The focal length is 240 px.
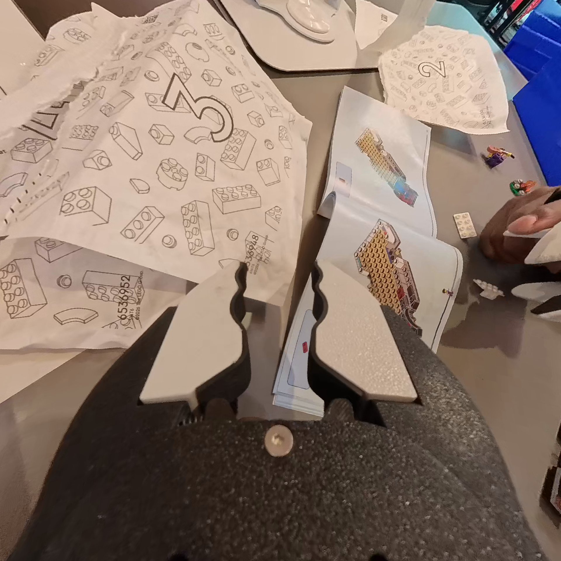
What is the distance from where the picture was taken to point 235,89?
154 mm

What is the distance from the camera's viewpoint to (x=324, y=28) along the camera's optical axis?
310mm

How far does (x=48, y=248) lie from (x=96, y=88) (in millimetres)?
94

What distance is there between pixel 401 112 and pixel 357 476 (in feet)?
1.254

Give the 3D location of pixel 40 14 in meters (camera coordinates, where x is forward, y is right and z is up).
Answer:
(0.193, -0.197, 0.219)

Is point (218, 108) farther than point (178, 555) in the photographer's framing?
Yes

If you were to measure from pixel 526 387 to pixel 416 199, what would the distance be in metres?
0.217

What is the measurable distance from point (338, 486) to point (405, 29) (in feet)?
1.302

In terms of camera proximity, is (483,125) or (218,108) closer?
(218,108)

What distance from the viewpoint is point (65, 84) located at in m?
0.132

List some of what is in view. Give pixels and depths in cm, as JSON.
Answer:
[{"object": "table", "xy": [500, 379], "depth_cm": 22.6}]

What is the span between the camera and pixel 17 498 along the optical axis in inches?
4.28

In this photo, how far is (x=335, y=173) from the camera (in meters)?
0.223

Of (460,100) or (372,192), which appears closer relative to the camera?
(372,192)

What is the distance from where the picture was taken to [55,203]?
0.098 meters

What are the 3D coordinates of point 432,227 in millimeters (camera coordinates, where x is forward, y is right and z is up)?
(242, 156, 55)

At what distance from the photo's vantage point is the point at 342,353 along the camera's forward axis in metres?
0.073

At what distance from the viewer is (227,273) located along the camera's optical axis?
112mm
